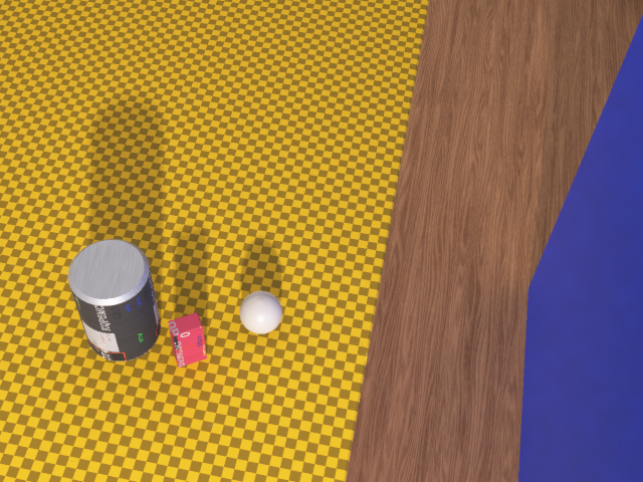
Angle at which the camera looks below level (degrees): 53
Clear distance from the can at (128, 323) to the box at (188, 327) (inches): 0.8
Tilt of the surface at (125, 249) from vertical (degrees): 89
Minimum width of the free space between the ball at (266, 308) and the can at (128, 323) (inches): 3.1
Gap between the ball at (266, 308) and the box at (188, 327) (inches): 1.7
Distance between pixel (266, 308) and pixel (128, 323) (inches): 5.3
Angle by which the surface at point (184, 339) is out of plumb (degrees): 0
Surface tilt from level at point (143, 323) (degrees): 90
